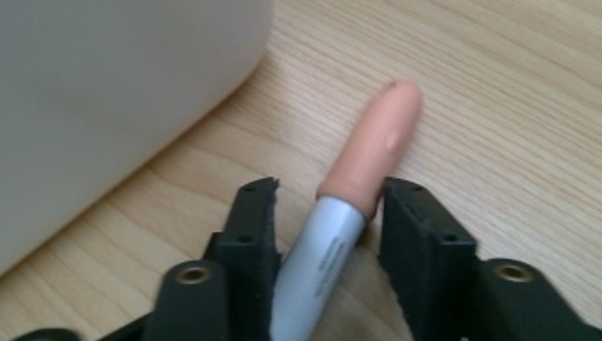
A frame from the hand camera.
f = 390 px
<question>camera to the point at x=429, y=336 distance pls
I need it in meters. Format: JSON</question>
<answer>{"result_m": 0.071}</answer>
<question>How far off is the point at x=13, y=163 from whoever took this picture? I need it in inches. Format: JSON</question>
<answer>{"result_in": 3.0}</answer>
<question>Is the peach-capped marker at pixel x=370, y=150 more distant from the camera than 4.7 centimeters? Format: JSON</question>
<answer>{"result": true}</answer>
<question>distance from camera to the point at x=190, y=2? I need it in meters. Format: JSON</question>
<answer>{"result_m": 0.085}</answer>
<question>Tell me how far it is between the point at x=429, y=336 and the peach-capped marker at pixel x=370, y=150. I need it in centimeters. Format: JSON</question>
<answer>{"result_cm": 4.3}</answer>
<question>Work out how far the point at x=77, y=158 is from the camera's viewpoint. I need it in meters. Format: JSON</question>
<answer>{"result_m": 0.088}</answer>
